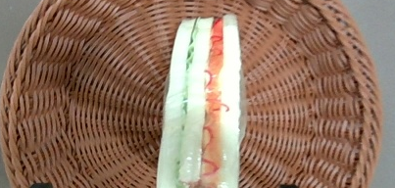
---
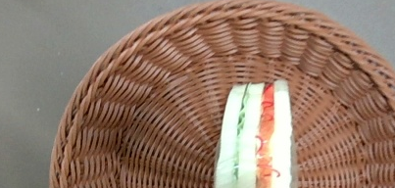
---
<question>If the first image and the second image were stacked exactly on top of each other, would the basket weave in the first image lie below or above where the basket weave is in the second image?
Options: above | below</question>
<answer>above</answer>
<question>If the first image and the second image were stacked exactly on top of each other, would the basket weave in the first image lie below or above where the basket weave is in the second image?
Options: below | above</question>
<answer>above</answer>
